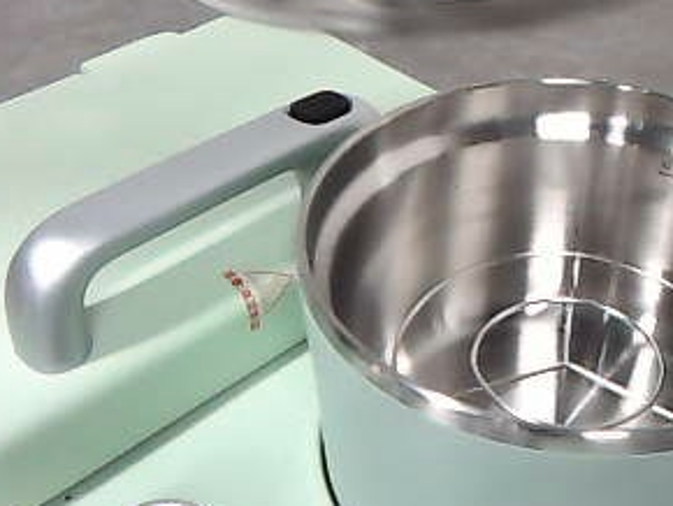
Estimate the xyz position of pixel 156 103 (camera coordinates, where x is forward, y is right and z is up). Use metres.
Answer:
(0.448, -0.071, 0.059)

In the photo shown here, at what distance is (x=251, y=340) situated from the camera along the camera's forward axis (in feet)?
1.172

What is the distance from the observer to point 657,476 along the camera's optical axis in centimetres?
23.5

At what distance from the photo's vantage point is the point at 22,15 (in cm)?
70.2

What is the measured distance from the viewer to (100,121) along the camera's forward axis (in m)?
0.440

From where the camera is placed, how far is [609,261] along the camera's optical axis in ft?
1.115

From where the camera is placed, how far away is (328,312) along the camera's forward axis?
266 millimetres

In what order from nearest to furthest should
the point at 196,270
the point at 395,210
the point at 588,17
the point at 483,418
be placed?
the point at 483,418
the point at 395,210
the point at 196,270
the point at 588,17

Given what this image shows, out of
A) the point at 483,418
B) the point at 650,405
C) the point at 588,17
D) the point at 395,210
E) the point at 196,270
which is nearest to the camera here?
the point at 483,418

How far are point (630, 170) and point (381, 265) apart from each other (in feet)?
0.288

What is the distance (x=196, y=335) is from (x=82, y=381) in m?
0.037

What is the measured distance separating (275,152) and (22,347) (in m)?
0.096

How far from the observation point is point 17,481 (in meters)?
0.317

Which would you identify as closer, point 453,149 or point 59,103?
point 453,149

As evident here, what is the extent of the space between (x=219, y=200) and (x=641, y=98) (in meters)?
0.138

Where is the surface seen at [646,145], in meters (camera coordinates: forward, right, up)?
(0.333, 0.100, 0.036)

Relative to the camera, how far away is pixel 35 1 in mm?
716

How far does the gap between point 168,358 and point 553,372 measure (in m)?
0.121

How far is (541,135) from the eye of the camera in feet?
1.121

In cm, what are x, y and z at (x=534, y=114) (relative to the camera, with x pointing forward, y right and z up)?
(34.0, 6.4, 4.5)

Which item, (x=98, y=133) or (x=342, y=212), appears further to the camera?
(x=98, y=133)

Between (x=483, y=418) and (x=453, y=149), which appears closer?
(x=483, y=418)

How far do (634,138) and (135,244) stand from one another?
15.9 centimetres
